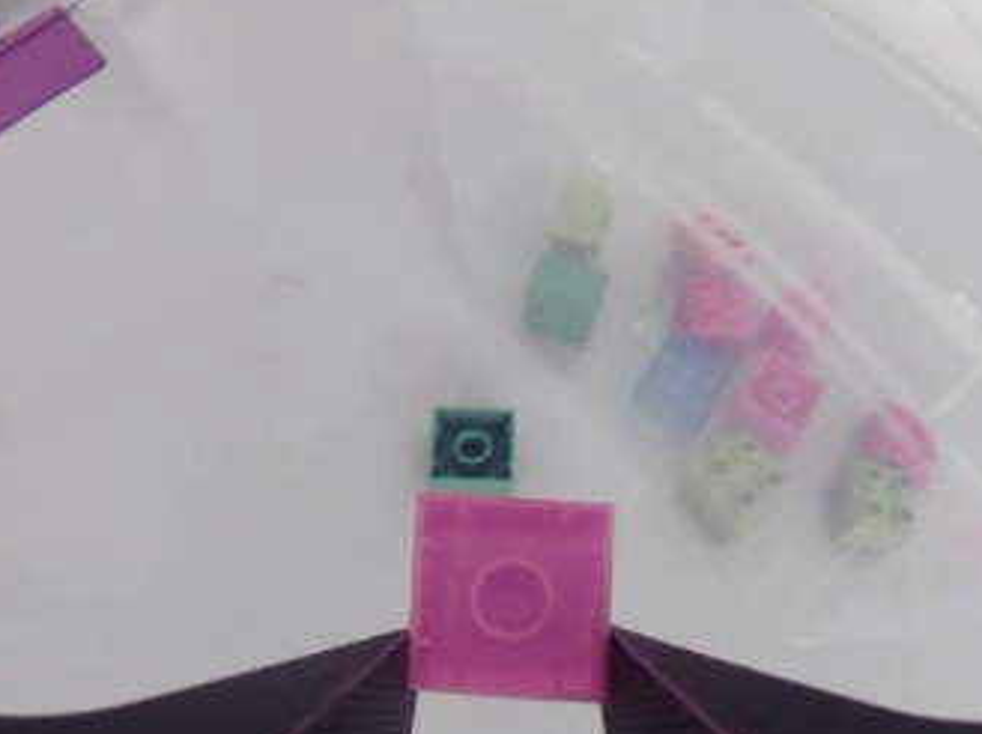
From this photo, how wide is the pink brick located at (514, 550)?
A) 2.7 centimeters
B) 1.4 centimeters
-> A
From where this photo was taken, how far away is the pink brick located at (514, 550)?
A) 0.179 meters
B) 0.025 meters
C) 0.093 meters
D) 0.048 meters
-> C
